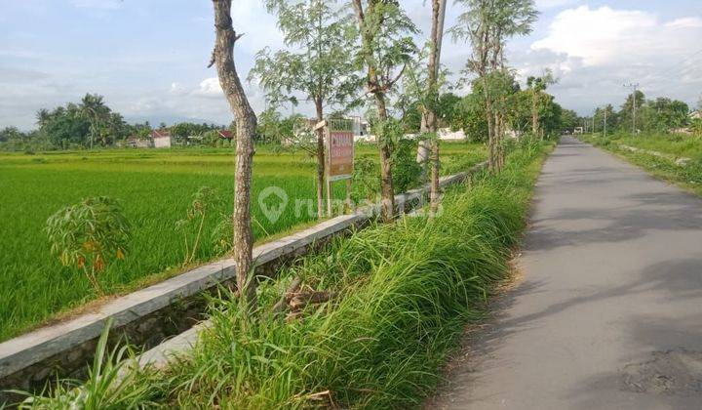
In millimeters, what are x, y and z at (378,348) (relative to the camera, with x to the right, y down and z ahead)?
(180, 930, 3561)

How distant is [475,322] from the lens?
4.50 metres

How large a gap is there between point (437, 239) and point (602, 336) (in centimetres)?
177

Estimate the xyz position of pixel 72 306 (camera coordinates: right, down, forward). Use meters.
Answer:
(-2.08, 0.75, 4.11)

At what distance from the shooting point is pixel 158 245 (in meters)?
5.98

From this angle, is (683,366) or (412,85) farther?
(412,85)

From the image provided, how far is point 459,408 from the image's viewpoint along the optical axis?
10.1 ft

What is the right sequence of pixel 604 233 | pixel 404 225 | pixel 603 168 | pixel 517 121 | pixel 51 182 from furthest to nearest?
pixel 517 121 → pixel 603 168 → pixel 51 182 → pixel 604 233 → pixel 404 225

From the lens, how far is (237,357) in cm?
296

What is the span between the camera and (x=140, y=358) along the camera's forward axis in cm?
316

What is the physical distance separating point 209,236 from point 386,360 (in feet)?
12.2

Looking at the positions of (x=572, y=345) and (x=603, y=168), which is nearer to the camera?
(x=572, y=345)

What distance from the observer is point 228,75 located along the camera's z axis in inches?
127

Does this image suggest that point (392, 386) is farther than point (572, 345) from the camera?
No

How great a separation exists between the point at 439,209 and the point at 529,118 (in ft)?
119

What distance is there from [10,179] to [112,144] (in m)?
51.5

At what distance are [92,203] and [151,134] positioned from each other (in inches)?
2855

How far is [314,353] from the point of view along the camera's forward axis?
10.1ft

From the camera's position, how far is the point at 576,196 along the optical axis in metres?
12.2

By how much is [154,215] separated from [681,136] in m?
35.9

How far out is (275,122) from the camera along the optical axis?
769cm

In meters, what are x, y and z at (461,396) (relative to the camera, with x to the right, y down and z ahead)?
(0.65, 1.12, 3.22)

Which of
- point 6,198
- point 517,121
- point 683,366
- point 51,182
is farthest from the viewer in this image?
point 517,121
